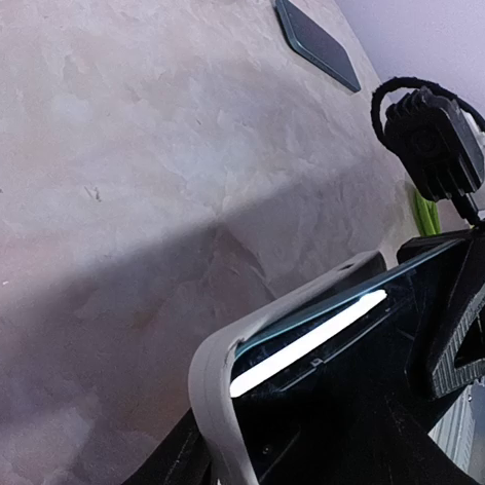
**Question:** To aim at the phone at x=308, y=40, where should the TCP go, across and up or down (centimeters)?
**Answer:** Roughly 1.7 cm to the right and 12.1 cm up.

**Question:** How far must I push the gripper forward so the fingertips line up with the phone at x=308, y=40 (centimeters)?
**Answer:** It's 30.3 cm.

